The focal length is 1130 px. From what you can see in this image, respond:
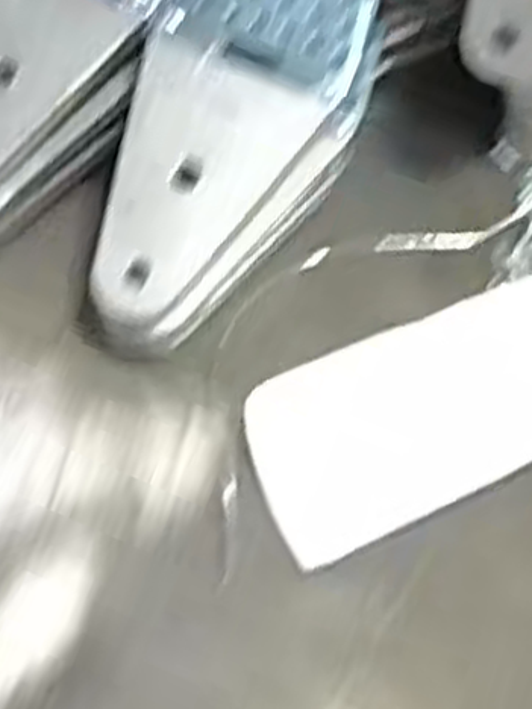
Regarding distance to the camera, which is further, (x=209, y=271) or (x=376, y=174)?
(x=376, y=174)

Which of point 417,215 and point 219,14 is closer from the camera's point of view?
point 219,14

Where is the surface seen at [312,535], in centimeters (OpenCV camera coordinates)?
(1.4, 5.6, 36.4)

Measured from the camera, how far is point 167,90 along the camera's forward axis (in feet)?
1.21

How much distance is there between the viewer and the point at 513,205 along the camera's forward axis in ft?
1.45

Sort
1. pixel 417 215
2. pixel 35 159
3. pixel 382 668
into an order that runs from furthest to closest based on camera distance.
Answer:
pixel 417 215 > pixel 35 159 > pixel 382 668

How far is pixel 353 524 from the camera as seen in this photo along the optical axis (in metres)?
0.37

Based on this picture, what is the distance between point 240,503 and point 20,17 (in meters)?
0.18

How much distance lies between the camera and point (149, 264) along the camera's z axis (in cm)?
36.6

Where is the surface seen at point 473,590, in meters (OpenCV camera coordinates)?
(0.064, 0.072, 0.364)

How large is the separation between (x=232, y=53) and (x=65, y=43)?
0.06 meters

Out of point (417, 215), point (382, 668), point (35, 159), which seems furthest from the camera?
point (417, 215)

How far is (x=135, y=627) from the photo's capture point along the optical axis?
34.3 centimetres

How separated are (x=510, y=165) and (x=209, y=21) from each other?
14.6 cm

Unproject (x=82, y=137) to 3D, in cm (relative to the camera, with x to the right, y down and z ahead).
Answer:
(-6.6, -7.8, 39.8)

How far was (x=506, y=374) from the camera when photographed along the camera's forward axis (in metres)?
0.39

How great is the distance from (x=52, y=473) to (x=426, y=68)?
31.3 centimetres

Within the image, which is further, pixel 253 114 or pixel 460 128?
pixel 460 128

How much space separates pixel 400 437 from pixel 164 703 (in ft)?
0.36

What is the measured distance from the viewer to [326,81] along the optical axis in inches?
14.42

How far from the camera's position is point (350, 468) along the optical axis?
1.212 feet

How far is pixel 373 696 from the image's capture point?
346 millimetres

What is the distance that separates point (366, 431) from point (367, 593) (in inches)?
1.96
